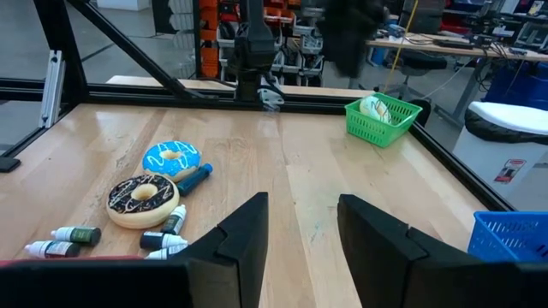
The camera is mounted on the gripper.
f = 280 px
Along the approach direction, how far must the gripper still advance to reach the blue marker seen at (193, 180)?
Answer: 25.4 centimeters
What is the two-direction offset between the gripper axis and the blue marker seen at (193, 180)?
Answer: 12.6 centimeters left / 11.3 centimeters down
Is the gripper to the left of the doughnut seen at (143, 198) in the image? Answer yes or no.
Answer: No
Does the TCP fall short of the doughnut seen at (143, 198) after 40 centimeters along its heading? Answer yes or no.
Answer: No
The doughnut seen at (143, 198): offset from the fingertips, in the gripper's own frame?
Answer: 17.2 centimeters left / 11.1 centimeters down / 20.0 centimeters forward
